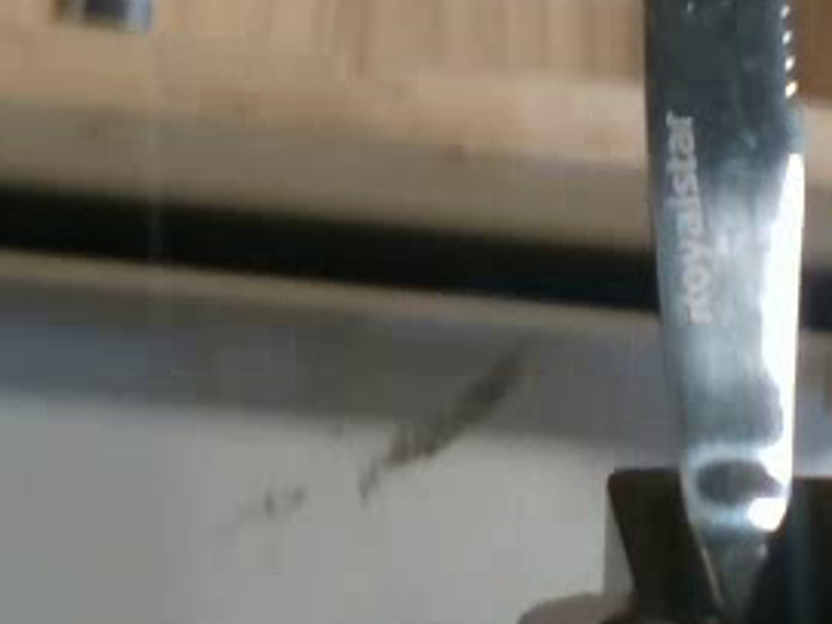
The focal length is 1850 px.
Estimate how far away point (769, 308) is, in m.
0.176
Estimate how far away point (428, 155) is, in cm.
31.7
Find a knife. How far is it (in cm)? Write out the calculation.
Pixel: (723, 124)
Edge pixels: (649, 81), (793, 76)
Size in pixels = √((793 - 649)² + (81 - 76)²) = 144 px
True size ≈ 1.4 cm
Depth = focal length × true size / size in pixels = 1850 × 1.4 / 144 = 18.0 cm
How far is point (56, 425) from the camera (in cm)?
39.9
